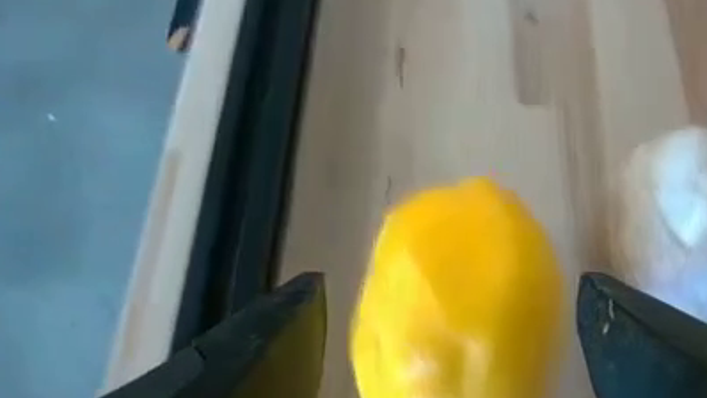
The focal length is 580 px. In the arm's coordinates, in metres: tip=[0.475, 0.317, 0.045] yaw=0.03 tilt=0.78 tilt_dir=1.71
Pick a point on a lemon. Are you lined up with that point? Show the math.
Lemon: pixel (457, 324)
Where the gripper would land, going straight down: (460, 309)
Error right in the picture ≈ -0.001 m
Error up in the picture ≈ -0.002 m
Picture right, in the arm's axes = (cos(yaw), sin(yaw)) = (cos(0.03), sin(0.03)) = (1.000, 0.030)
Picture up, in the arm's axes = (-sin(yaw), cos(yaw)) = (-0.030, 1.000)
Move = error right × picture right + error up × picture up = -0.001 × (1.000, 0.030) + (-0.002) × (-0.030, 1.000) = (-0.001, -0.002) m
New position = tip + move = (0.475, 0.317) + (-0.001, -0.002) = (0.474, 0.315) m
Distance to move = √((-0.001)² + (-0.002)²) = 0.002 m
Lined up (within 0.02 m)? 0.002 < 0.02, so yes
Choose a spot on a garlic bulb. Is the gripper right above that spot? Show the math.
Garlic bulb: pixel (706, 215)
Where the gripper would land, going straight down: (460, 309)
Error right in the picture ≈ 0.057 m
Error up in the picture ≈ 0.024 m
Picture right, in the arm's axes = (cos(yaw), sin(yaw)) = (cos(0.03), sin(0.03)) = (1.000, 0.030)
Picture up, in the arm's axes = (-sin(yaw), cos(yaw)) = (-0.030, 1.000)
Move = error right × picture right + error up × picture up = 0.057 × (1.000, 0.030) + 0.024 × (-0.030, 1.000) = (0.056, 0.026) m
New position = tip + move = (0.475, 0.317) + (0.056, 0.026) = (0.531, 0.343) m
Distance to move = √(0.056² + 0.026²) = 0.062 m
Lined up (within 0.02 m)? 0.062 ≥ 0.02, so no
